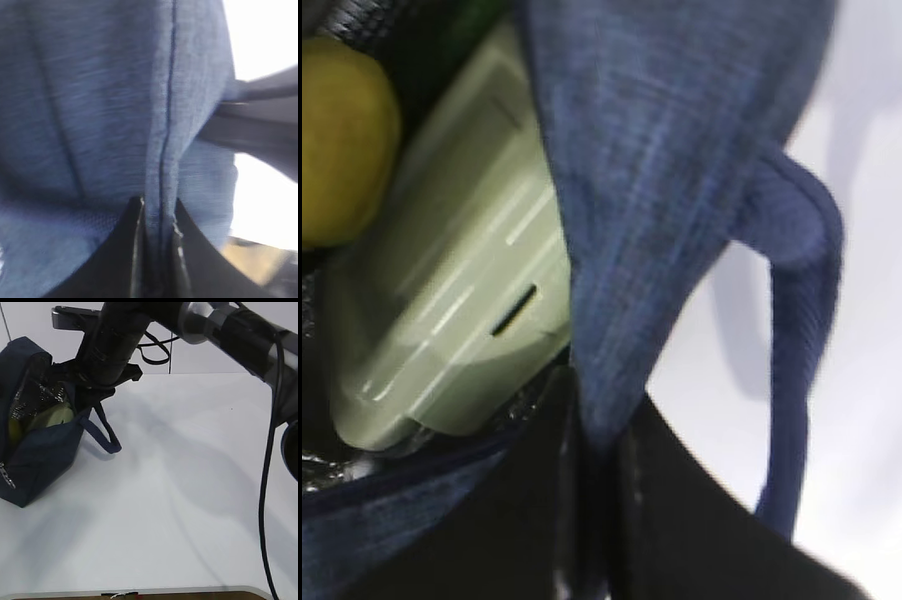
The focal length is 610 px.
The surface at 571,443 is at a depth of 0.090 m.
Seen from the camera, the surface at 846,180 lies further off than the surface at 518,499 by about 0.161 m.
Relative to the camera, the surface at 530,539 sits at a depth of 0.066 m.
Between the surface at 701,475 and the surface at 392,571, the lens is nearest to the surface at 392,571.
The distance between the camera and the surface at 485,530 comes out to 0.069 m.
